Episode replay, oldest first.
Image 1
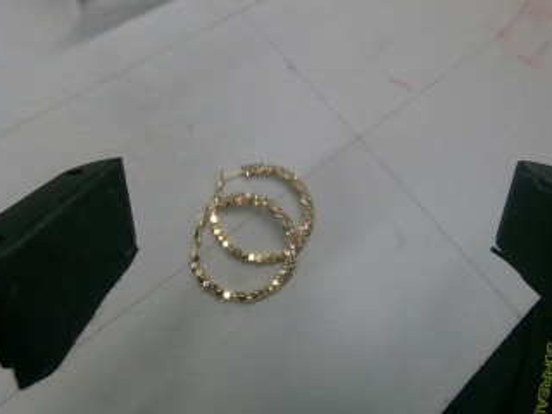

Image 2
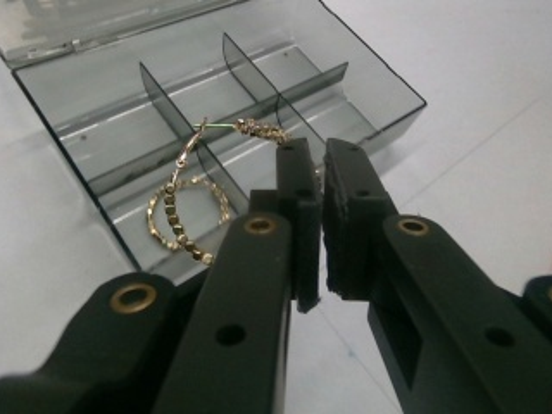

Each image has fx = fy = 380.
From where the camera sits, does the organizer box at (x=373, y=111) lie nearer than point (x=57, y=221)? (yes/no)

no

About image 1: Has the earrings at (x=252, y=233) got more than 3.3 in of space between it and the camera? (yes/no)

yes

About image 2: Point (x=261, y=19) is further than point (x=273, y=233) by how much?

8.3 in

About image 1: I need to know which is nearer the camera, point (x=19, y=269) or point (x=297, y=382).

point (x=19, y=269)

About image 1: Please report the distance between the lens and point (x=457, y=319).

6.1 in

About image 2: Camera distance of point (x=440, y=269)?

2.6 in

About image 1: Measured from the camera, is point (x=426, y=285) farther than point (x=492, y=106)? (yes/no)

no

